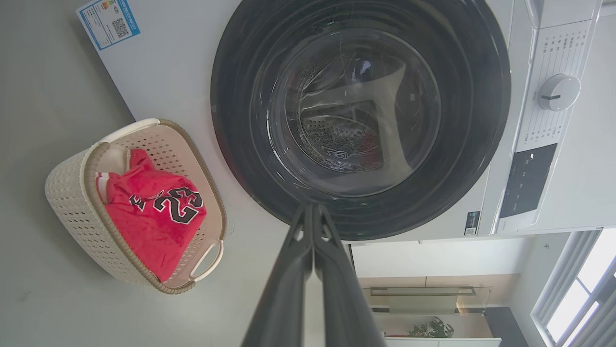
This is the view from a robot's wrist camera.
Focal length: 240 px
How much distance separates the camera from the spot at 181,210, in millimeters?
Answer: about 338 millimeters
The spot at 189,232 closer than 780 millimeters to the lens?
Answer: yes
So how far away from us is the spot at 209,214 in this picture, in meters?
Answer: about 0.417 meters
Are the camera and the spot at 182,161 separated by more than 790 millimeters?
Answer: no
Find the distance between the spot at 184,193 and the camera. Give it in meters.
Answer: about 0.343 meters
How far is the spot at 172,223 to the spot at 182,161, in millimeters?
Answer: about 125 millimeters
